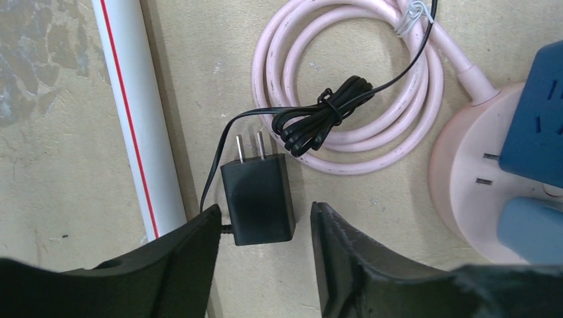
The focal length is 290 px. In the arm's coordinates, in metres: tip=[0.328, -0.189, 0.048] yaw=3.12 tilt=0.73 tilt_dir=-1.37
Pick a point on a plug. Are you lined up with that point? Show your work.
Plug: at (255, 175)
Going straight down, the gripper lands at: (275, 202)
Gap right in the image: about -0.011 m
Gap up in the image: about 0.015 m
Image right, in the arm's axes = (cos(yaw), sin(yaw)) = (cos(3.12), sin(3.12)) = (-1.000, 0.022)
Image up, in the arm's axes = (-sin(yaw), cos(yaw)) = (-0.022, -1.000)
Move = gap right * image right + gap up * image up = -0.011 * (-1.000, 0.022) + 0.015 * (-0.022, -1.000) = (0.011, -0.015) m
New position = tip + move = (0.328, -0.189) + (0.011, -0.015) = (0.339, -0.204) m
Distance to move = sqrt(0.011^2 + (-0.015)^2) = 0.019 m
Lined up (within 0.02 m)? 0.019 < 0.02, so yes
